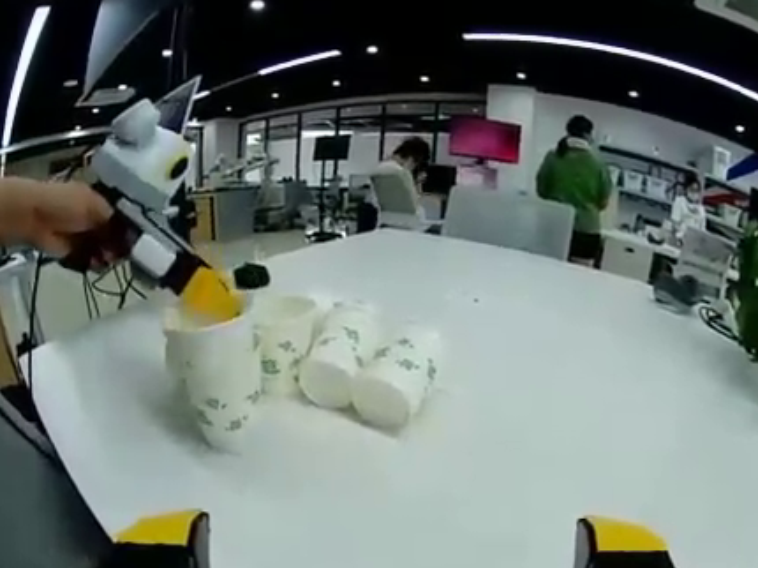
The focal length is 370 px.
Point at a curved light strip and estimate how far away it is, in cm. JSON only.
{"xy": [480, 36], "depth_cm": 269.3}
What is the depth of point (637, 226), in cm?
400.6
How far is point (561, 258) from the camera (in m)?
1.064
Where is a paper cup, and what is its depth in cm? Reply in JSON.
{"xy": [393, 388], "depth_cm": 28.8}
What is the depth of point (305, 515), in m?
0.223
